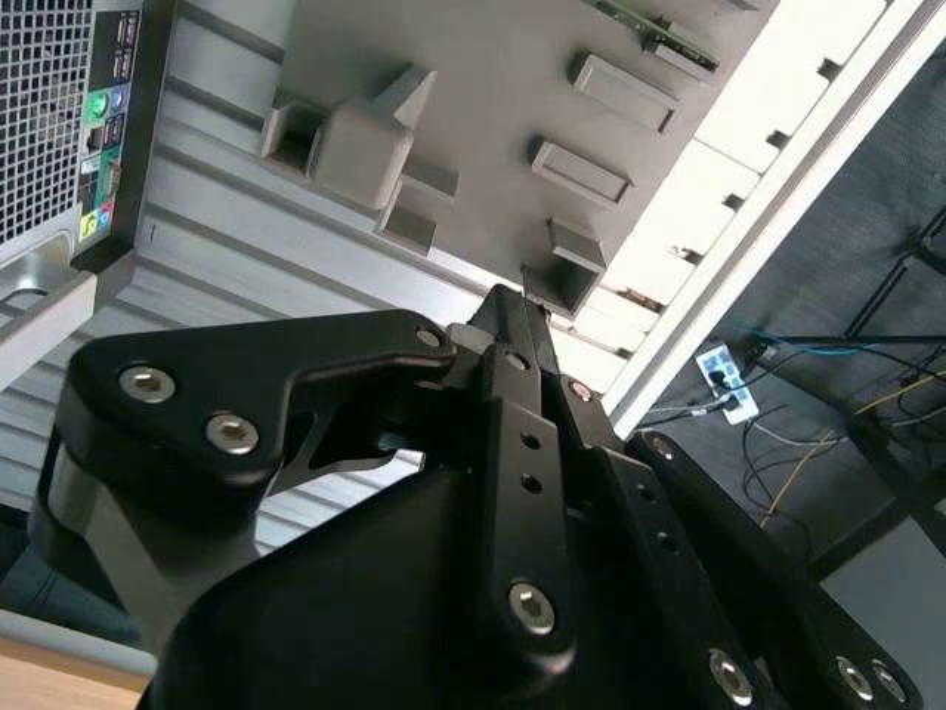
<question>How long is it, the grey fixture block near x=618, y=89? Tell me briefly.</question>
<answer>Approximately 2.2 inches.</answer>
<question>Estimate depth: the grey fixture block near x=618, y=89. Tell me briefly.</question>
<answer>The grey fixture block near x=618, y=89 sits about 11.8 inches away.</answer>
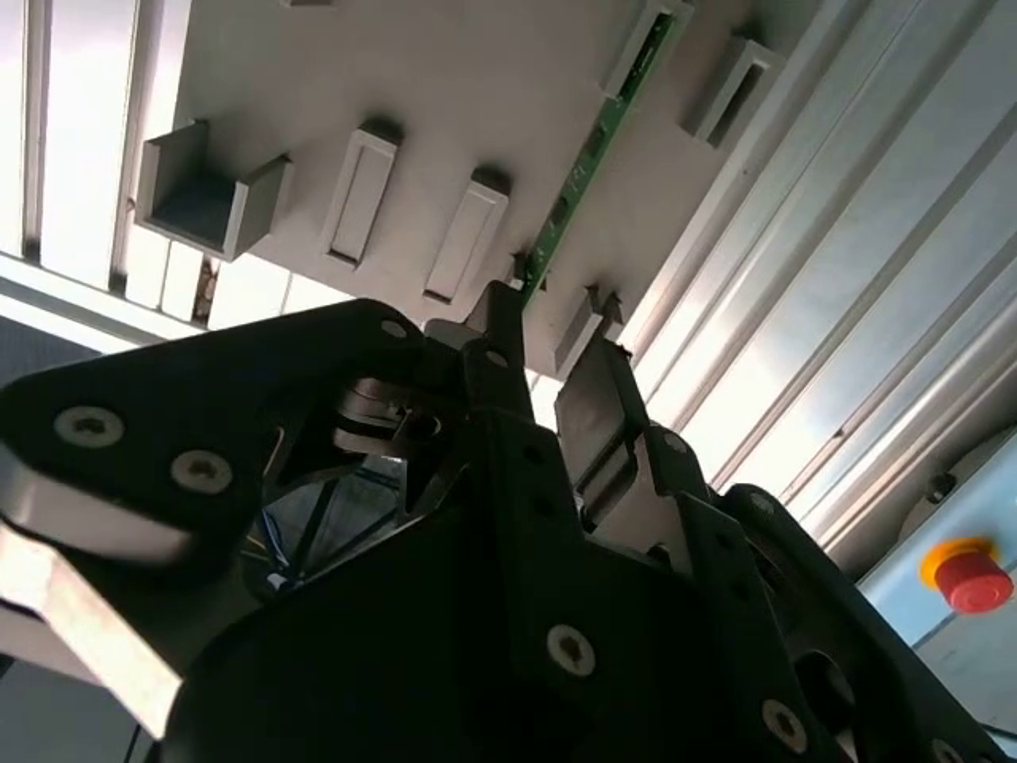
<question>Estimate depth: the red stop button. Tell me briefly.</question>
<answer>The red stop button sits about 11.4 inches away.</answer>
